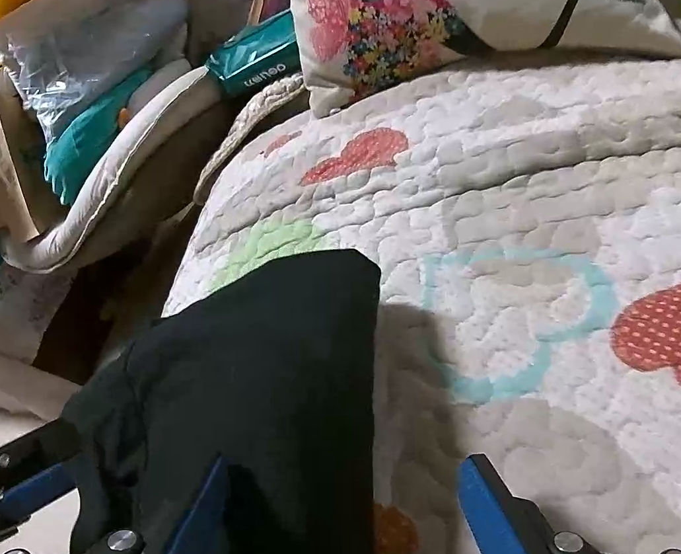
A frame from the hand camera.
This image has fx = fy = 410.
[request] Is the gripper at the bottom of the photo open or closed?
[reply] Open
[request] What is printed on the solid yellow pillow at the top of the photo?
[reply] The pillow isn't yellow; it's whitish with colorful flowers
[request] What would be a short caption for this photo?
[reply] Black fabric on a patterned quilt
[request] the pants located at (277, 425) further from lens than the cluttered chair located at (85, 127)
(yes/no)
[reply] no
